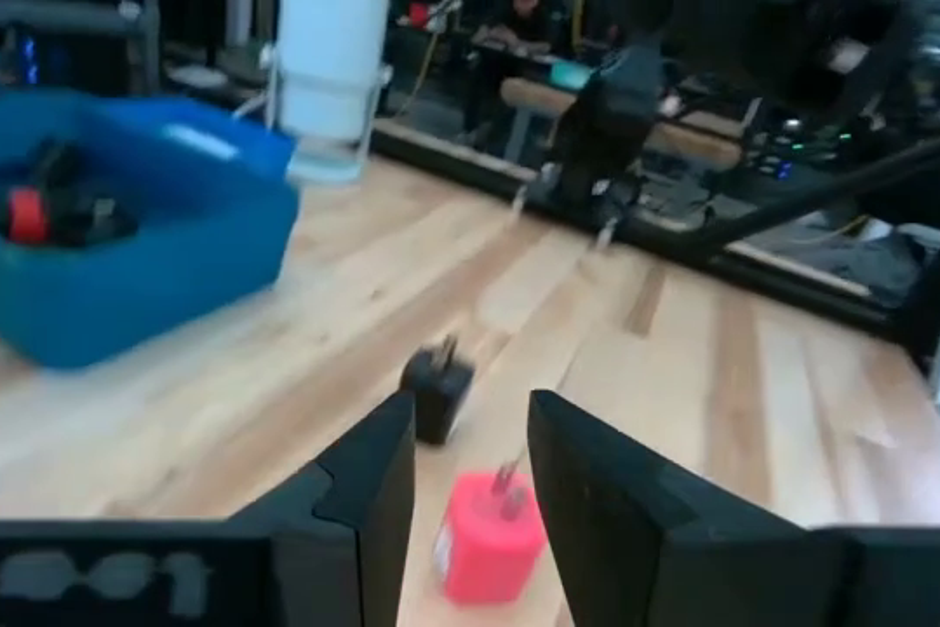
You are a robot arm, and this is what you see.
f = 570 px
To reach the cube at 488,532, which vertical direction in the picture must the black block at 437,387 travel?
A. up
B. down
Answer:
B
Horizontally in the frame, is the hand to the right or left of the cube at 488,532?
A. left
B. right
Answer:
A
